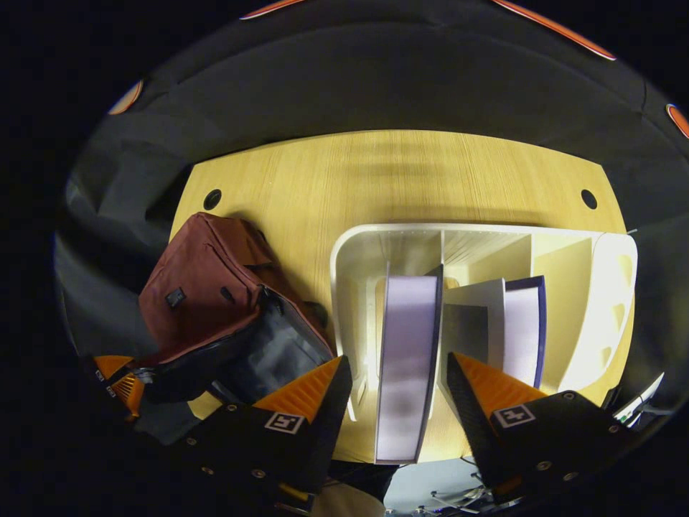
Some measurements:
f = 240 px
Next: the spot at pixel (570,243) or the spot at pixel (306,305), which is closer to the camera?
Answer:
Weighing the spot at pixel (570,243) against the spot at pixel (306,305) for camera distance, the nearer is the spot at pixel (570,243).
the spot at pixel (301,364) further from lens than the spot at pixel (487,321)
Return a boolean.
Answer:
True
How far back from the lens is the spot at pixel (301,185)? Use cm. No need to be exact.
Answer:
The camera depth at the spot at pixel (301,185) is 41 cm.
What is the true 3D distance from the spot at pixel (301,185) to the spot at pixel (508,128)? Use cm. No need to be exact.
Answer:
As the crow flies, the spot at pixel (301,185) to the spot at pixel (508,128) is 42 cm.
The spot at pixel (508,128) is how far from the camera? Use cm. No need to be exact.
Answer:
The camera depth at the spot at pixel (508,128) is 29 cm.
